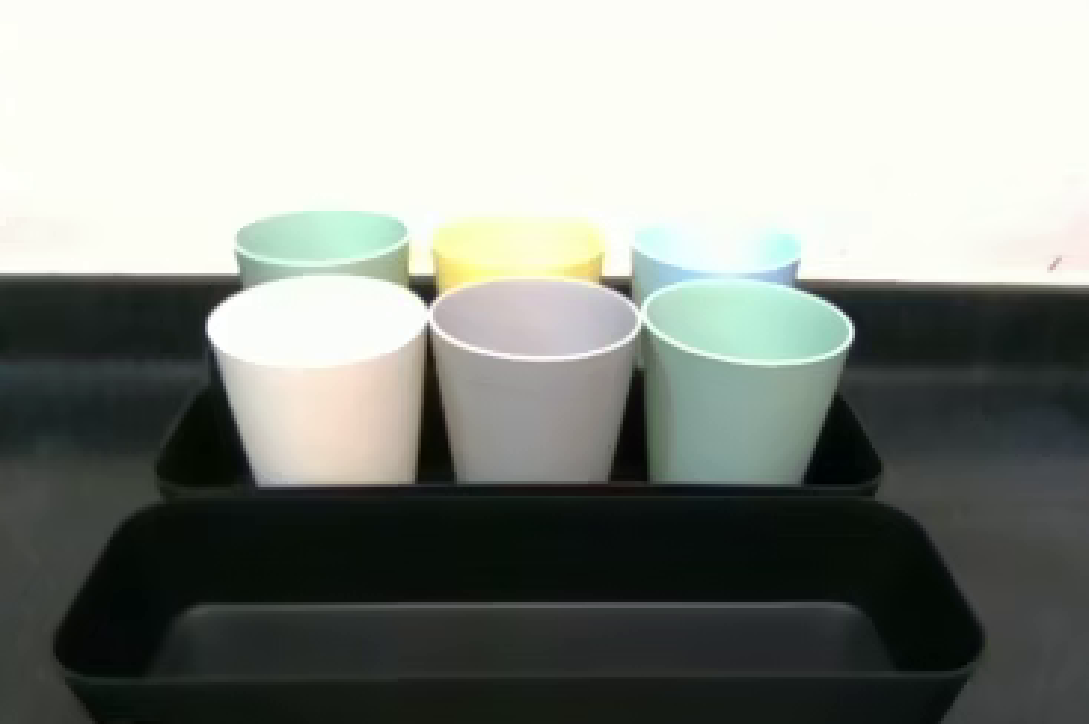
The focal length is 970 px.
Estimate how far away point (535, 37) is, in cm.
42.7
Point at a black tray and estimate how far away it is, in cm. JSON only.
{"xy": [307, 630], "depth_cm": 33.4}
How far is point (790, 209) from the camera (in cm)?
47.5
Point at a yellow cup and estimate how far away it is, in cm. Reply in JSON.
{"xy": [485, 244], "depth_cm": 44.4}
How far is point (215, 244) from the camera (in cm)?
47.0
